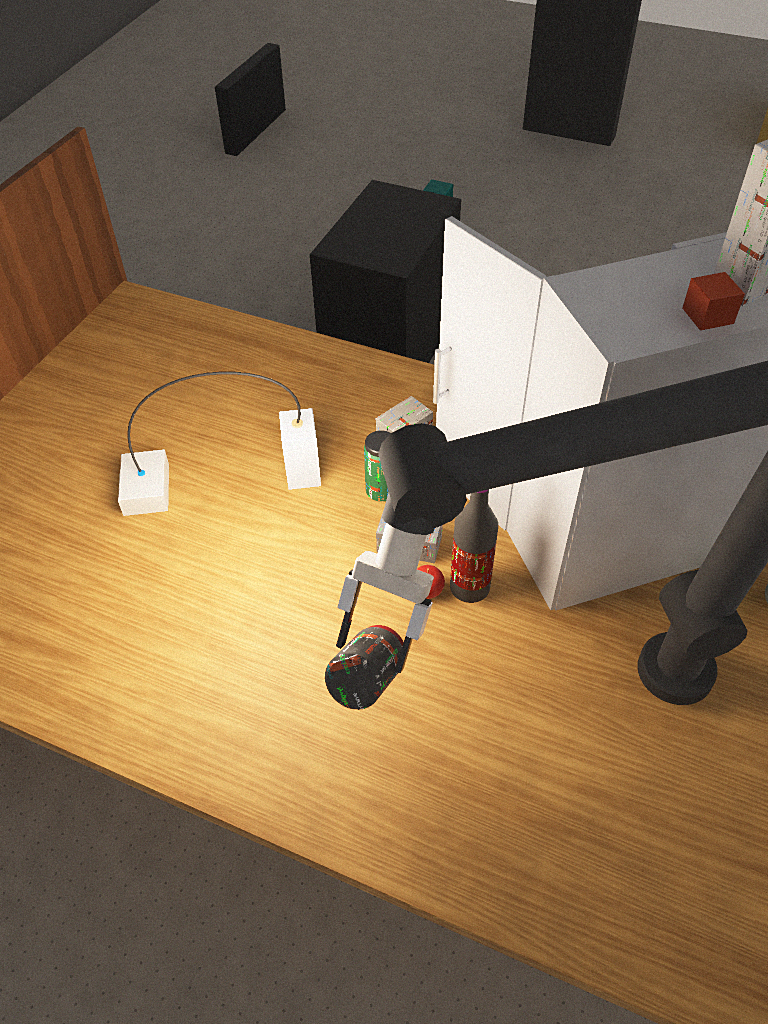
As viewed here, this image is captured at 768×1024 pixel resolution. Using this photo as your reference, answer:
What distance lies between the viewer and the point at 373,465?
1730mm

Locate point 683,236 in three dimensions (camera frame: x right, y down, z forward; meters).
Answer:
(1.255, -1.154, 3.720)

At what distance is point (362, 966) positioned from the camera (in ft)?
6.361

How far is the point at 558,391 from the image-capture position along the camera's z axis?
1361mm

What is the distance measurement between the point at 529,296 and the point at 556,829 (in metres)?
0.822

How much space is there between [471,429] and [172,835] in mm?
1236

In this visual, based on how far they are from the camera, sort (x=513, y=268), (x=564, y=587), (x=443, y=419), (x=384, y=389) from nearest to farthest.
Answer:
(x=513, y=268), (x=564, y=587), (x=443, y=419), (x=384, y=389)

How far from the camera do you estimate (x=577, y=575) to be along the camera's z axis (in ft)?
5.149

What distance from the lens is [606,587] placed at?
163.6 cm

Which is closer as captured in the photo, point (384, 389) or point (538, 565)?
point (538, 565)

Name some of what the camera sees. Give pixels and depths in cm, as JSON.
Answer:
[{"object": "bottle", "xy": [473, 549], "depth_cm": 152.9}, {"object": "cube", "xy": [713, 301], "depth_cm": 119.1}]

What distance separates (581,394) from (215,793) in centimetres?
84.5

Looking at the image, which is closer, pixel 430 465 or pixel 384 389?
pixel 430 465

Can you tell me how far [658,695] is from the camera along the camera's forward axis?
1.511 m

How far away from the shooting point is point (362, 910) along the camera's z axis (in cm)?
201.3

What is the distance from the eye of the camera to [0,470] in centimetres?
188.5

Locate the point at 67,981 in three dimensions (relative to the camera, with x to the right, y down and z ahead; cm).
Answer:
(-68.7, 101.9, 192.7)

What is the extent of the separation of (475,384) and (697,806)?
788mm
